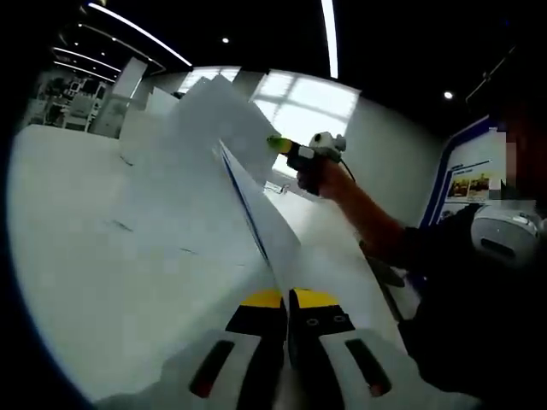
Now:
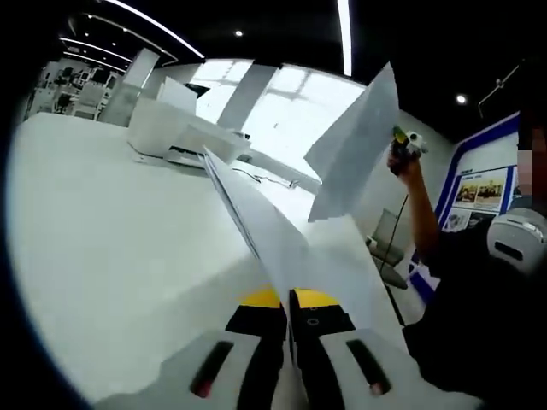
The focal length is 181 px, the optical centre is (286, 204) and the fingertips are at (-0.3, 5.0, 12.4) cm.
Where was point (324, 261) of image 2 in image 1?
[322, 262]
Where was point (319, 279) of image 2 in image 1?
[317, 280]
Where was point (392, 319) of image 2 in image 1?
[389, 317]
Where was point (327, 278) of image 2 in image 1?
[325, 282]
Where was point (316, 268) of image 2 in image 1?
[314, 269]
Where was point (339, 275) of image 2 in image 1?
[336, 278]
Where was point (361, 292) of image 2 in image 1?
[358, 292]
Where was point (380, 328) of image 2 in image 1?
[379, 327]
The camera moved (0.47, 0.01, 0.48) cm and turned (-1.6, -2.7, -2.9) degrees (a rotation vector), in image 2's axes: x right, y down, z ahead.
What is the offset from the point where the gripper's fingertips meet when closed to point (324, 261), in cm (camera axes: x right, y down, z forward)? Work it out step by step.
In image 1: (322, 262)
Lens distortion: small
Corrected for the turn = (322, 262) rotated by (1.6, 2.7, 2.9) degrees = (328, 259)
Parallax in x = 328 - 324 = 4 px, too small to triangulate
Depth by eye: about 30.6 cm
Right of the camera: about 6.8 cm
Down from the camera: about 10.3 cm
From the fingertips = (right, down, depth) - fingertips = (6.8, 10.3, 30.6) - (-0.3, 5.0, 12.4) = (7.1, 5.3, 18.2) cm
Would the fingertips close on that exact spot? no
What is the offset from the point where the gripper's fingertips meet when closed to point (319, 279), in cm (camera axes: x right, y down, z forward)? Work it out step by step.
In image 1: (317, 280)
Lens distortion: small
Corrected for the turn = (317, 280) rotated by (1.6, 2.7, 2.9) degrees = (322, 276)
Parallax in x = 322 - 319 = 3 px, too small to triangulate
Depth by eye: about 23.4 cm
Right of the camera: about 4.6 cm
Down from the camera: about 10.6 cm
From the fingertips = (right, down, depth) - fingertips = (4.6, 10.6, 23.4) - (-0.3, 5.0, 12.4) = (4.9, 5.6, 11.0) cm
Would the fingertips close on that exact spot? no
